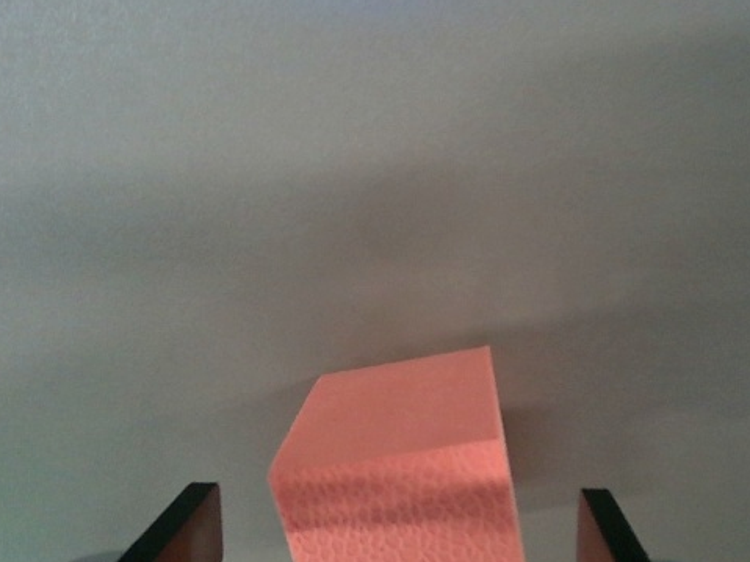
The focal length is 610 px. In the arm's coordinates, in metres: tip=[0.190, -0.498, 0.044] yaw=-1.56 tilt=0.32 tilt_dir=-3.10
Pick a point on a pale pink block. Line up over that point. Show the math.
Pale pink block: pixel (390, 473)
Spot straight below the gripper: (400, 517)
Error right in the image ≈ -0.001 m
Error up in the image ≈ 0.025 m
Image right, in the arm's axes = (cos(yaw), sin(yaw)) = (cos(-1.56), sin(-1.56)) = (0.011, -1.000)
Image up, in the arm's axes = (-sin(yaw), cos(yaw)) = (1.000, 0.011)
Move = error right · image right + error up · image up = -0.001 · (0.011, -1.000) + 0.025 · (1.000, 0.011) = (0.025, 0.001) m
Target = tip + move = (0.190, -0.498) + (0.025, 0.001) = (0.215, -0.497) m
Length of the move = √(0.025² + 0.001²) = 0.025 m
Lined up already (within 0.02 m)? 0.025 ≥ 0.02, so no
